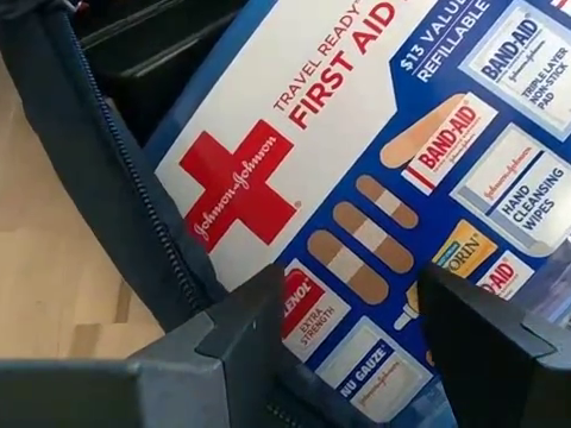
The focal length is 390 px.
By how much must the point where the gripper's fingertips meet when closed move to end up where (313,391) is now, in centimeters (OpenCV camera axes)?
(-1.1, 3.4, 0.6)

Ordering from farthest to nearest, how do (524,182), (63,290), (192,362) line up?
(63,290)
(524,182)
(192,362)

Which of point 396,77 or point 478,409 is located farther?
point 396,77

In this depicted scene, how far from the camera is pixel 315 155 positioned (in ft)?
0.366

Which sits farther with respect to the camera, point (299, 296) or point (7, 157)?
point (7, 157)

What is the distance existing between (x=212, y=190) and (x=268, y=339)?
5.5 cm

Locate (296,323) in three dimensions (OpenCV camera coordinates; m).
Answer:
(0.004, 0.033, 0.114)

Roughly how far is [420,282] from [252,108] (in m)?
0.070

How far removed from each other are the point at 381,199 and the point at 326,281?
0.093 feet

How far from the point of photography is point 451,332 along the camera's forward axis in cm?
8.2

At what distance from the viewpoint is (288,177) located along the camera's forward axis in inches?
4.49

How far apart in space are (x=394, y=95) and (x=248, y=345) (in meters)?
0.076

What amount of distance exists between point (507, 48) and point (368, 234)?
0.202 feet

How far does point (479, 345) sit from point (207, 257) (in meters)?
0.082

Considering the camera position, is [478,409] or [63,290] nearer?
[478,409]

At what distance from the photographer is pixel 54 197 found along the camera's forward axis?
181 mm

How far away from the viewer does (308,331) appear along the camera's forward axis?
4.46 inches

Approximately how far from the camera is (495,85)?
9.7 centimetres

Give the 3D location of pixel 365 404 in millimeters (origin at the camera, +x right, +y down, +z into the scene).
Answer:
(23, 55, 109)

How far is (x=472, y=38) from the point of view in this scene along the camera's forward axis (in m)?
0.099

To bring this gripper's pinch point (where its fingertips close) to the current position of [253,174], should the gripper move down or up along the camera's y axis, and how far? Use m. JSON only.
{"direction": "up", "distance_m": 0.031}

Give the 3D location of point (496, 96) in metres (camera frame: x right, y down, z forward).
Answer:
(0.056, -0.031, 0.097)

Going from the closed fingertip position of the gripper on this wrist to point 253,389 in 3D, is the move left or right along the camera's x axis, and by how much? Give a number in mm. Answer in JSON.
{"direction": "left", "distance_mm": 26}

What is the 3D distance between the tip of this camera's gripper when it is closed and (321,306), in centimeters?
1.3

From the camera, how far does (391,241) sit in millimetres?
106

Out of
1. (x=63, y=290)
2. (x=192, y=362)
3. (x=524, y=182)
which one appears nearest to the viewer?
(x=192, y=362)

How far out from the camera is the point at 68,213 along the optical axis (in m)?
0.179
